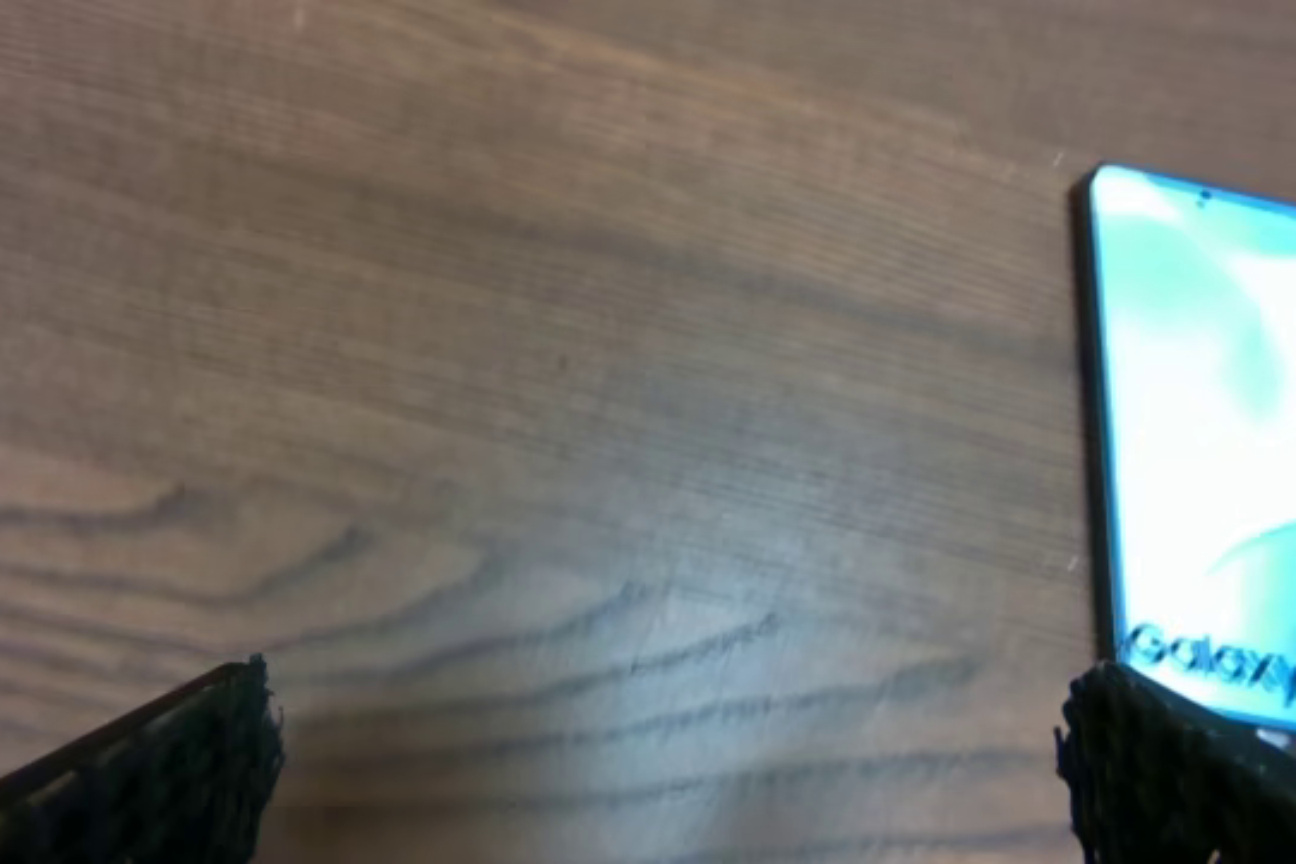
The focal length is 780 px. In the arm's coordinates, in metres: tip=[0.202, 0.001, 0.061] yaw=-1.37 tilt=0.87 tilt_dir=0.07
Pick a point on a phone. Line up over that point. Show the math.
Phone: at (1251, 603)
Going straight down, the gripper lands at: (588, 730)
Offset right in the picture ~ 0.159 m
Offset up in the picture ~ 0.030 m
Picture right, in the arm's axes = (cos(yaw), sin(yaw)) = (cos(-1.37), sin(-1.37)) = (0.199, -0.980)
Picture up, in the arm's axes = (-sin(yaw), cos(yaw)) = (0.980, 0.199)
Move = offset right * picture right + offset up * picture up = 0.159 * (0.199, -0.980) + 0.030 * (0.980, 0.199) = (0.061, -0.150) m
Goal = tip + move = (0.202, 0.001) + (0.061, -0.150) = (0.263, -0.149) m
Length of the move = sqrt(0.061**2 + (-0.150)**2) = 0.162 m
Already lined up (within 0.02 m)? 0.162 >= 0.02, so no
